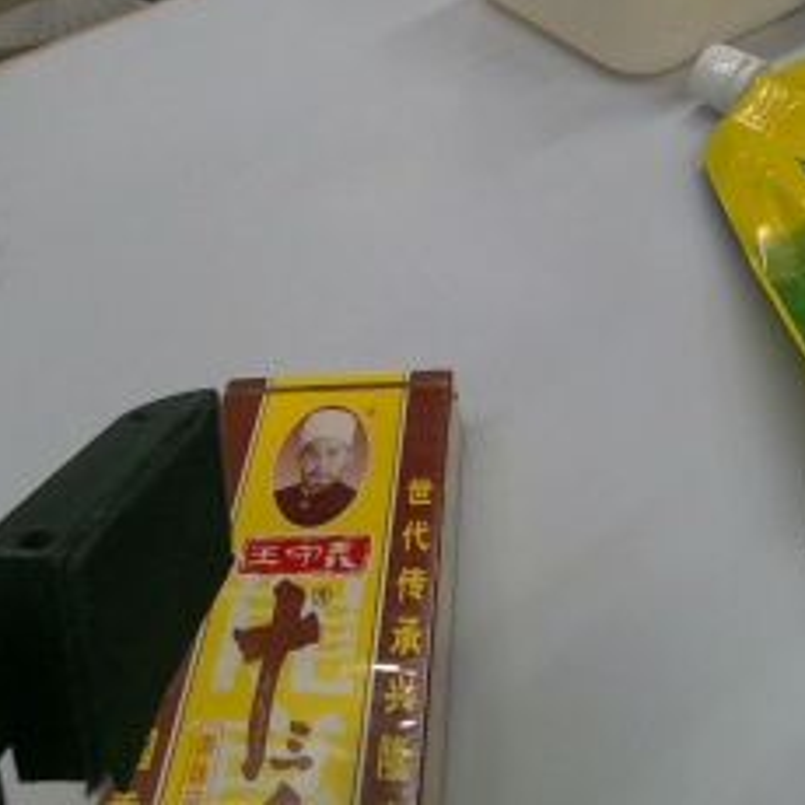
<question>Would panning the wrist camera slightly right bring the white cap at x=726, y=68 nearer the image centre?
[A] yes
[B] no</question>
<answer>A</answer>
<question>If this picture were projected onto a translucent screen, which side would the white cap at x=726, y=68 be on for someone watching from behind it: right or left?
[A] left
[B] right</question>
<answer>A</answer>
